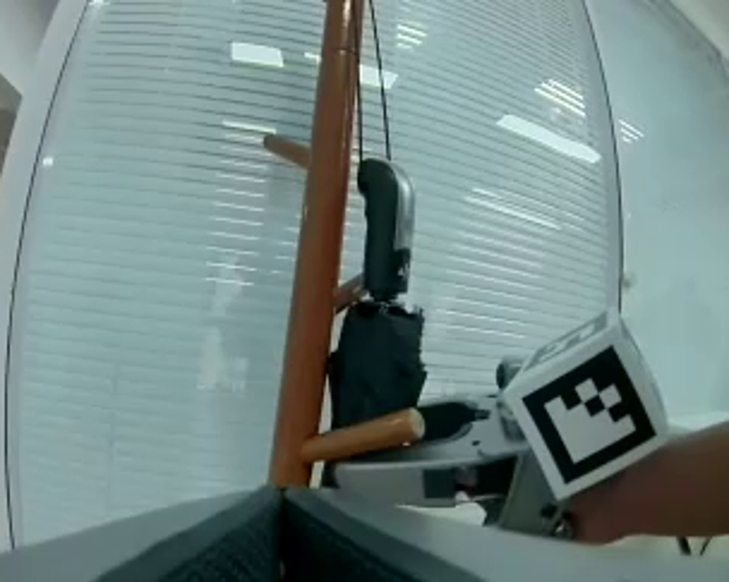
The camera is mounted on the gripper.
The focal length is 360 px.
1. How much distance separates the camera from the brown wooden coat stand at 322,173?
257mm
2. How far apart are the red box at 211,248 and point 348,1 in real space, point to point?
This image doesn't seem to have a red box in it.
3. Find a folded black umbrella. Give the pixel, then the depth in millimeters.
372,360, 244mm
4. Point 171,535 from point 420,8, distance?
819mm
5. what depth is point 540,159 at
667mm
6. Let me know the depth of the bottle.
I don't see a bottle.
